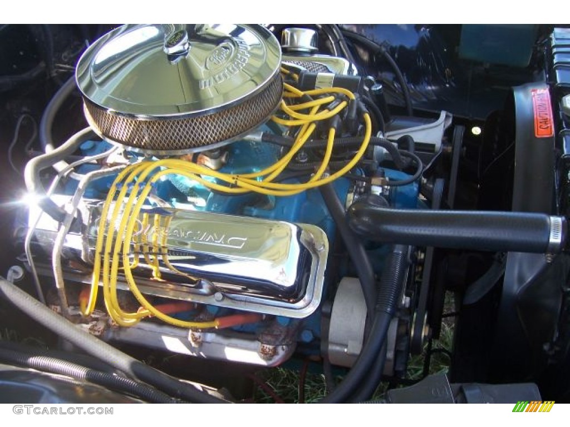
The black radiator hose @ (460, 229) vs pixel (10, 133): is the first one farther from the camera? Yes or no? no
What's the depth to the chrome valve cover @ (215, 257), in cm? I'd say 145.9 cm.
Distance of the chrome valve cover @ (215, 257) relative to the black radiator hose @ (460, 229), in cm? Looks like 39.8 cm.
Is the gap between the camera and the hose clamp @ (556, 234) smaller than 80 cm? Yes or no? no
